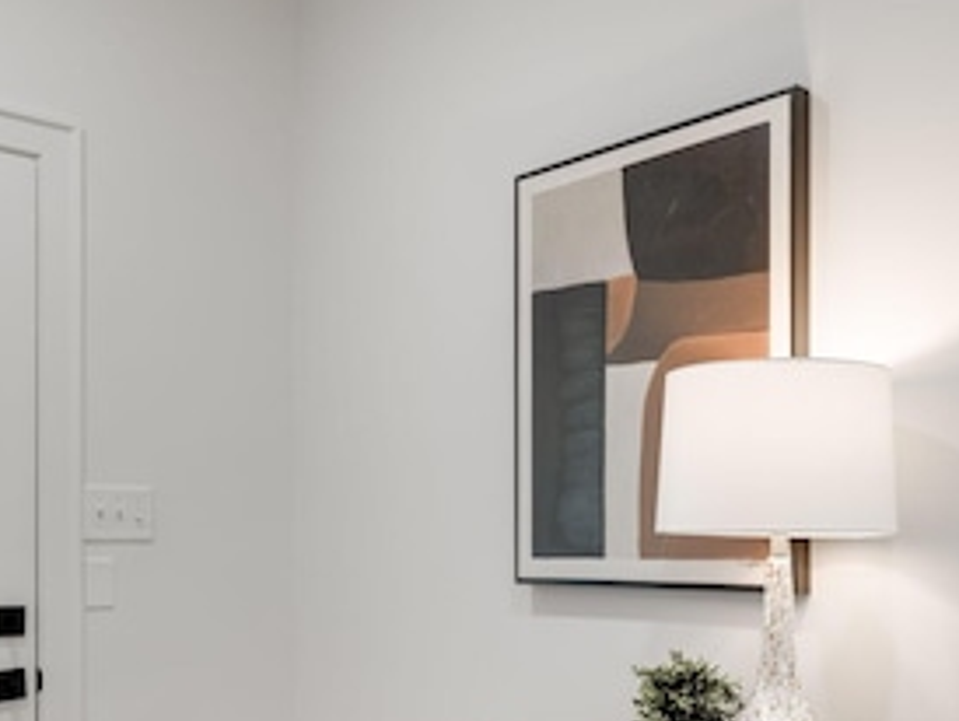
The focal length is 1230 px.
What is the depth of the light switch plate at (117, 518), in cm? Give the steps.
Opposite edges: (82, 514), (154, 514)
Physical span: about 16.5 cm
Span in pixels = 154 - 82 = 72 px
Distance = focal length * physical span / span in pixels = 1230 * 16.5 / 72 = 281.9 cm
